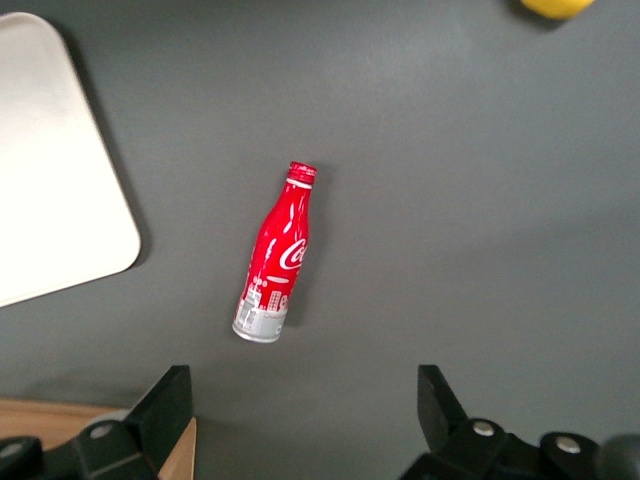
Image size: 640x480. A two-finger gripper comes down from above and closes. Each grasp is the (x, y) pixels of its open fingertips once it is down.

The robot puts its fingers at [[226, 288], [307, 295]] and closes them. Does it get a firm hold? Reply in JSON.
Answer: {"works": true}

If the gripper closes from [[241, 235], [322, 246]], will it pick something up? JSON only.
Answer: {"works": true}

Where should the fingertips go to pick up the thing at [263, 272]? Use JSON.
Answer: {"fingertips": [[246, 240], [312, 259]]}

